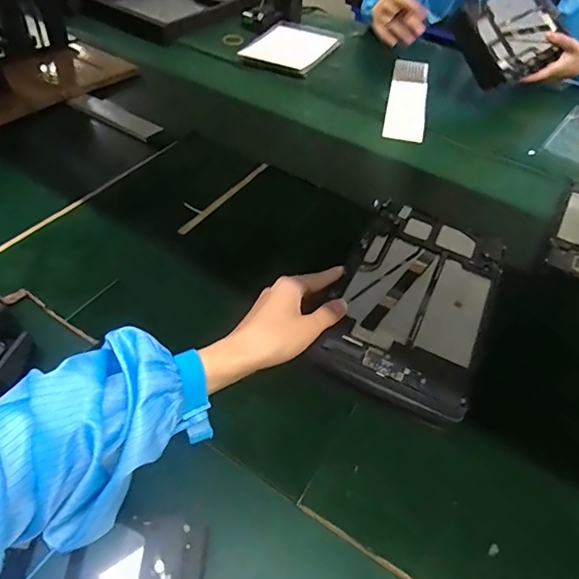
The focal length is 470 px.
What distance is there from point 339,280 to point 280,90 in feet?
1.85

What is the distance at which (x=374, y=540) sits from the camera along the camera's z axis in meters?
0.37

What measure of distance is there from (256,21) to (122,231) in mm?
736

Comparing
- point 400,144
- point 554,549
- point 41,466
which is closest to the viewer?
point 41,466

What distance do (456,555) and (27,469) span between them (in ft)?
1.04

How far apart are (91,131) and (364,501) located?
73.2 centimetres

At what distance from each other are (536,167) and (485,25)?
0.938 ft

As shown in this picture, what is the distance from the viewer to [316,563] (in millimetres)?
361

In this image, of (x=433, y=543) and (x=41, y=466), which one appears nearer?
(x=41, y=466)

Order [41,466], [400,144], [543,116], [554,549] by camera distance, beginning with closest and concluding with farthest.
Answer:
[41,466] → [554,549] → [400,144] → [543,116]

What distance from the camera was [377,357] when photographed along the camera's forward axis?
41.8 centimetres

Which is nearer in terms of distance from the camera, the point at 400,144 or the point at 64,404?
the point at 64,404

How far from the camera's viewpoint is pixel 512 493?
15.59 inches

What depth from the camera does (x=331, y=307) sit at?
432mm

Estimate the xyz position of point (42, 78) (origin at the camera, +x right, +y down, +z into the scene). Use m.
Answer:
(-0.440, -0.375, 0.833)

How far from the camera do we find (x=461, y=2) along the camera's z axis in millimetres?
1138

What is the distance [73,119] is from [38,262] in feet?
1.27

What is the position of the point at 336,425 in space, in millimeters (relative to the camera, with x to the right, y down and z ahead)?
(43, 125, 428)

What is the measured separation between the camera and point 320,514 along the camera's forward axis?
38.2cm

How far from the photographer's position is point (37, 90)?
2.673 feet

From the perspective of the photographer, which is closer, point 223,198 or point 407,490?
point 407,490

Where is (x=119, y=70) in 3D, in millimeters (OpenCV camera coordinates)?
(-334, -429, 917)

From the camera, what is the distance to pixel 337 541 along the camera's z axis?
371mm
